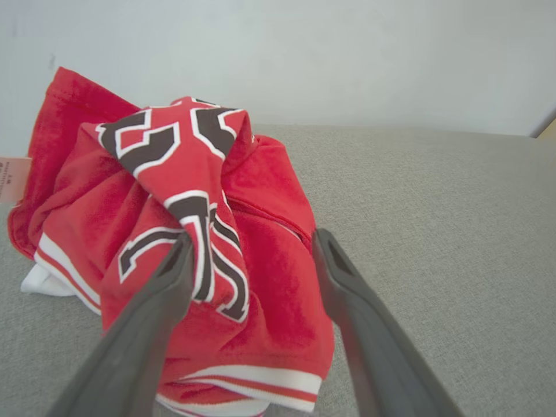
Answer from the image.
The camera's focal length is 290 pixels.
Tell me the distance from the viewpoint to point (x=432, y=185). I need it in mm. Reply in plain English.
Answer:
I'd say 283 millimetres.
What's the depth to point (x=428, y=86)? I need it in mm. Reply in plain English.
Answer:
Looks like 529 millimetres.
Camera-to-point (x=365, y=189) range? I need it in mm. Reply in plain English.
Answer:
It's 246 millimetres away.
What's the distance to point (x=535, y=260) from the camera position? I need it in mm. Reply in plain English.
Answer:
The camera is 244 millimetres from point (x=535, y=260).
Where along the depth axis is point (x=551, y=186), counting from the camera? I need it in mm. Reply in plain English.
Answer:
It's roughly 367 millimetres from the lens.
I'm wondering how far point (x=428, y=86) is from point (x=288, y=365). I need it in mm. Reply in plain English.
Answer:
It's about 577 millimetres.
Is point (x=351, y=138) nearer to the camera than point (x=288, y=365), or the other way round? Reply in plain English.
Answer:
Going with point (x=288, y=365).
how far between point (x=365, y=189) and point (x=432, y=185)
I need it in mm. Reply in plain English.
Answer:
The distance is about 86 millimetres.
